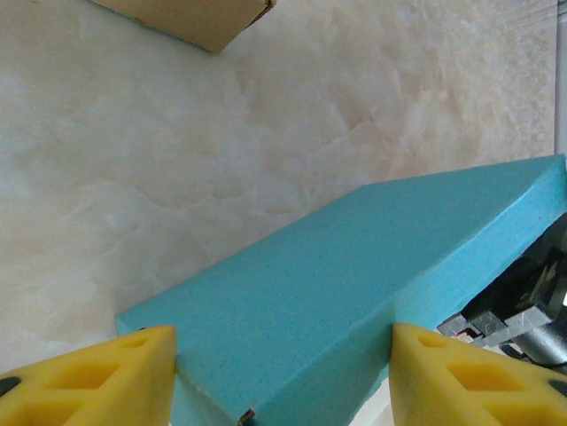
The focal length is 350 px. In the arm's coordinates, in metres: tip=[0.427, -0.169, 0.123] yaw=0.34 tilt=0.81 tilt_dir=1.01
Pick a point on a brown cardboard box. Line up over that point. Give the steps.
Brown cardboard box: pixel (209, 24)
Where the gripper would land: (280, 343)
Error right in the image ≈ 0.019 m (as if seen from straight overhead; perspective puts the point's pixel left of the landing spot)
Error up in the image ≈ 0.128 m
Image right, in the arm's axes = (cos(yaw), sin(yaw)) = (cos(0.34), sin(0.34)) = (0.943, 0.333)
Image up, in the arm's axes = (-sin(yaw), cos(yaw)) = (-0.333, 0.943)
Move = error right × image right + error up × image up = 0.019 × (0.943, 0.333) + 0.128 × (-0.333, 0.943) = (-0.025, 0.127) m
New position = tip + move = (0.427, -0.169) + (-0.025, 0.127) = (0.402, -0.042) m
Length of the move = √((-0.025)² + 0.127²) = 0.129 m
Lined up before the move (within 0.02 m)? 0.129 ≥ 0.02, so no
